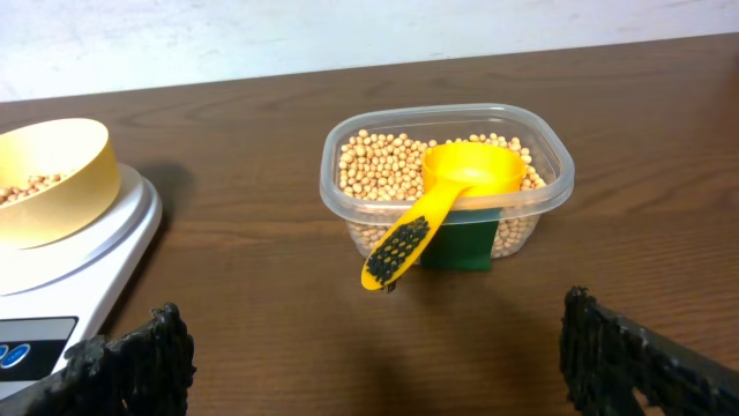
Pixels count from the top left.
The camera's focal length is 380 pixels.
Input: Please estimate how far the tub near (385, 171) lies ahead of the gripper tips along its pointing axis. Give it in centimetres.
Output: 18.8 centimetres.
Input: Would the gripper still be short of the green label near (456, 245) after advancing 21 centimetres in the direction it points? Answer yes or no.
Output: No
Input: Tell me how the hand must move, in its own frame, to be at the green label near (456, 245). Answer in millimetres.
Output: It's 58 millimetres to the right, 54 millimetres down and 141 millimetres forward in the gripper's frame.
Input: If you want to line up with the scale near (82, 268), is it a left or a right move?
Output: Looks like left.
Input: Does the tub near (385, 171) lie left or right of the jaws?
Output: That's right.
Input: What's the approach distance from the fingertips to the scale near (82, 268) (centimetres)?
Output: That'd be 14.8 centimetres.
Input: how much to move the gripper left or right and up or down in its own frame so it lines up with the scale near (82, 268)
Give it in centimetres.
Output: The sideways and vertical offset from the gripper's axis to the scale near (82, 268) is 20.2 centimetres to the left and 7.8 centimetres down.
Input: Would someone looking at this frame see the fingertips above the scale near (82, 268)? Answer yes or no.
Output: No.
